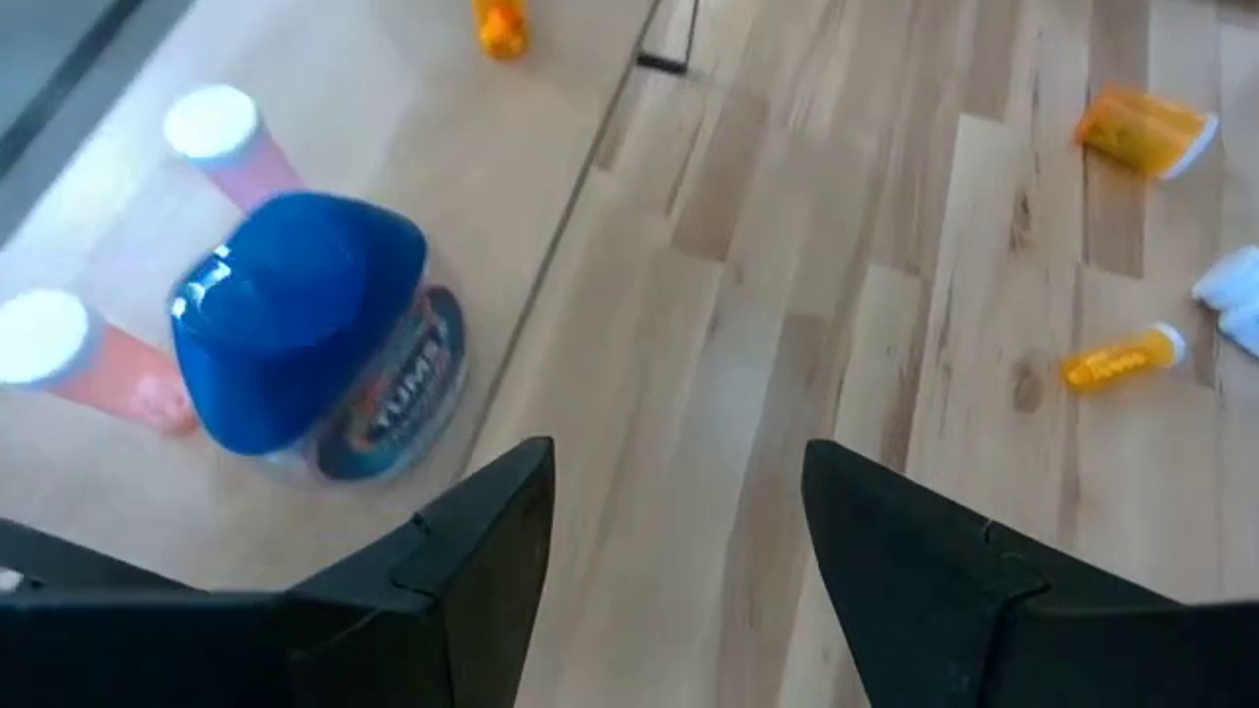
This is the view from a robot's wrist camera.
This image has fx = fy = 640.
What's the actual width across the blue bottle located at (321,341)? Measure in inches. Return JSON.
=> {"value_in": 3.3}
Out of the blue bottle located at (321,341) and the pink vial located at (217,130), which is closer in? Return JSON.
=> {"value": "blue bottle"}
